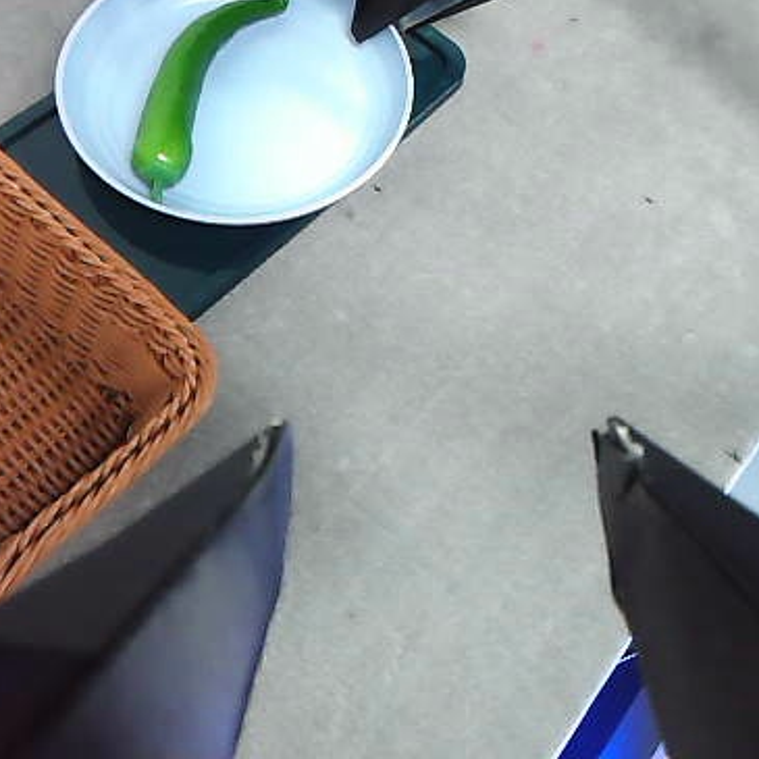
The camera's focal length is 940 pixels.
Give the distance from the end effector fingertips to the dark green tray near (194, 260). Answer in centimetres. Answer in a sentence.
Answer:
Distance from the claw tips to the dark green tray near (194, 260) is estimated at 41cm.
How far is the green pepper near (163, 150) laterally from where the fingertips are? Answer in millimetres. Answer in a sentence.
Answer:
The horizontal offset in the image from the tool tip to the green pepper near (163, 150) is 156mm left.
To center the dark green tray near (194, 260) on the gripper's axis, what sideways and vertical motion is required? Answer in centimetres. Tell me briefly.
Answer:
It's 14cm left and 11cm down in the gripper's frame.
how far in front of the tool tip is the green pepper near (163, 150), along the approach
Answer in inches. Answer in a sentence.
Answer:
Along the gripper's pointing direction, the green pepper near (163, 150) lies ahead of the fingertips by 15in.
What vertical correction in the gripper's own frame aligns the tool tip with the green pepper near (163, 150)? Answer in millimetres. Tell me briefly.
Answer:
Move 53mm down.
